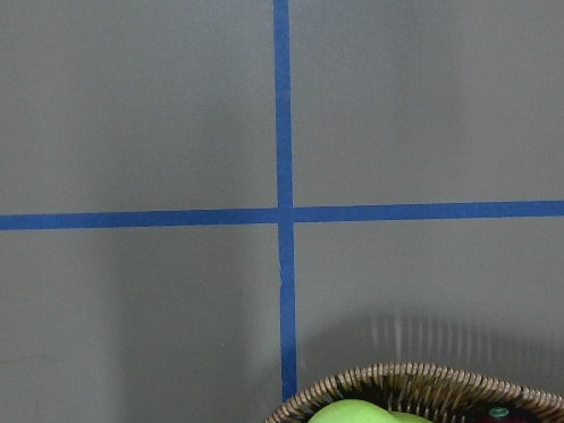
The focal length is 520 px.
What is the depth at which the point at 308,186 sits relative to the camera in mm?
344

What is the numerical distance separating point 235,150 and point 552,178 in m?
0.206

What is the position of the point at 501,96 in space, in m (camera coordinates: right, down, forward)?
(0.141, -0.074, 0.336)

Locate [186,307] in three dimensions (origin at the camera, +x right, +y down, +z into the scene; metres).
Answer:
(-0.063, 0.064, 0.348)

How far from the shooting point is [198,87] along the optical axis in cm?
34.8

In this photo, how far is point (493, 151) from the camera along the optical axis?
1.103ft

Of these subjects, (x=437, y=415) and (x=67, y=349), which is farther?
(x=67, y=349)

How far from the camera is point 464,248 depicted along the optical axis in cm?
33.7

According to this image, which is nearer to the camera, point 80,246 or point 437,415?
point 437,415

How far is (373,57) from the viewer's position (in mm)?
341

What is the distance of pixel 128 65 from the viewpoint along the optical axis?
0.351m

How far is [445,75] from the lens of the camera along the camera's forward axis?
338mm

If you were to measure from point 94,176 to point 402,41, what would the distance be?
0.222 metres

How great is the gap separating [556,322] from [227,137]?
24.5 cm

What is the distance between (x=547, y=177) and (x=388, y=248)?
11.2cm

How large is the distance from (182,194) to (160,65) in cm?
8.7

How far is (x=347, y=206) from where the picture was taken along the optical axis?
34.2cm

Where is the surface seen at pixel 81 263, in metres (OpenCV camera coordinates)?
(-0.134, 0.035, 0.353)

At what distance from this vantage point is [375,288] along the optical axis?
34.1 centimetres

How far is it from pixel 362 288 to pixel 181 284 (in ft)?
0.393
